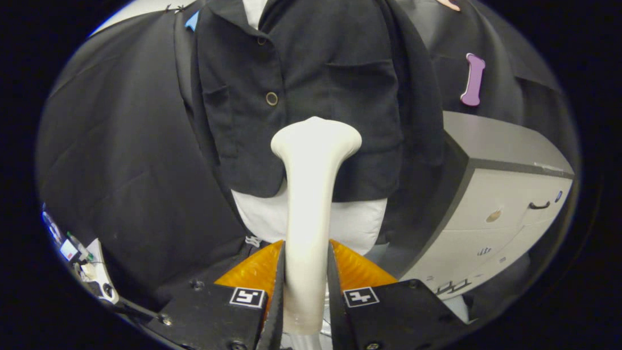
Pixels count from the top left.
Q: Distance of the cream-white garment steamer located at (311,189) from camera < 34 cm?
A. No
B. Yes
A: B.
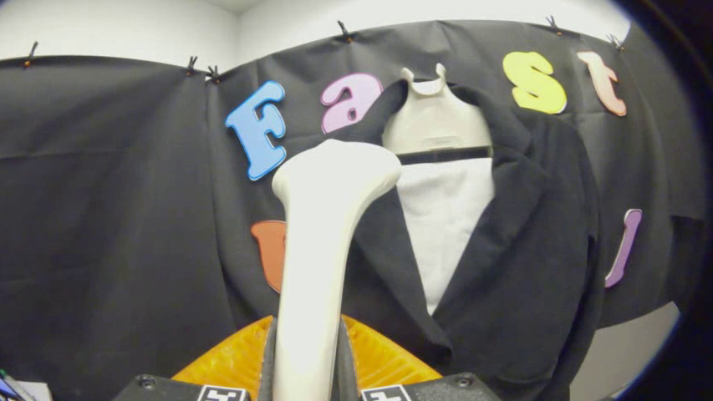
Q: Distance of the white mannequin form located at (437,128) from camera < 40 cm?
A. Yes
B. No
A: A.
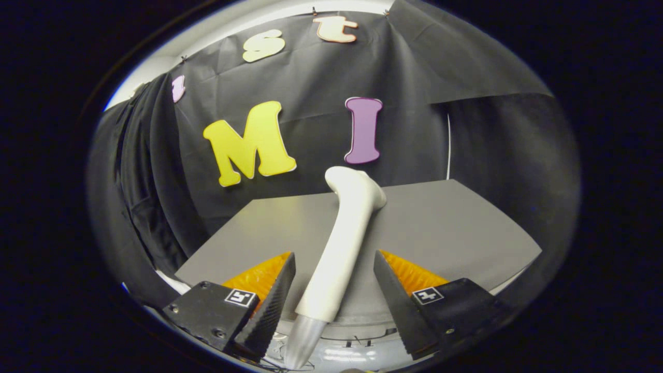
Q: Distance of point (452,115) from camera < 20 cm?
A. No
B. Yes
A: A.
